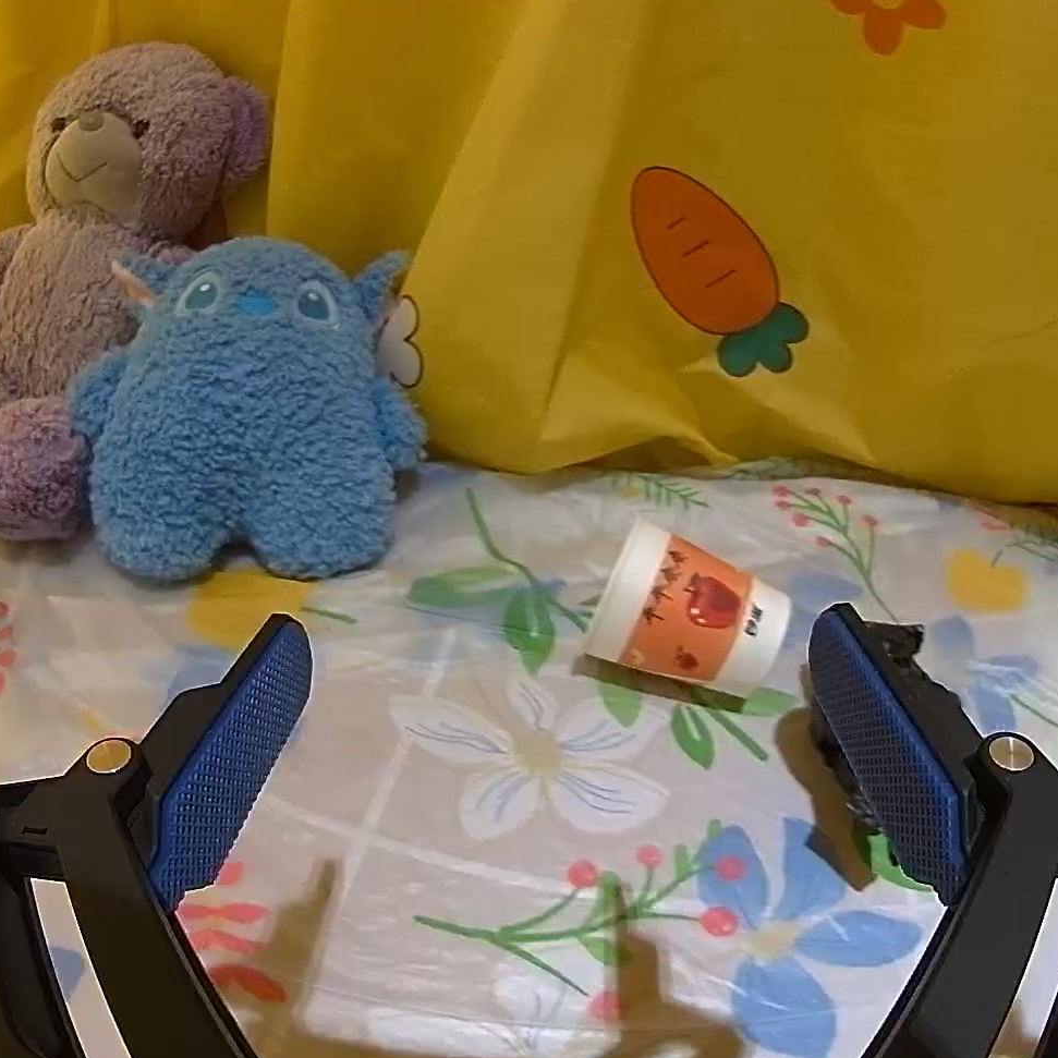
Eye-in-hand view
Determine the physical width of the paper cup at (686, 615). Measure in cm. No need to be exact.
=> 6 centimetres.
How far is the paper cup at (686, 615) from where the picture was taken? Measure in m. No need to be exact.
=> 0.27 metres.
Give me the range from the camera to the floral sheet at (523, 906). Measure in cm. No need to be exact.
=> 19 centimetres.
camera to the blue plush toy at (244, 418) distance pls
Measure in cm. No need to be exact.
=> 30 centimetres.
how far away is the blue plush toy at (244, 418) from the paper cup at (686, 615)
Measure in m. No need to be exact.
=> 0.23 metres.
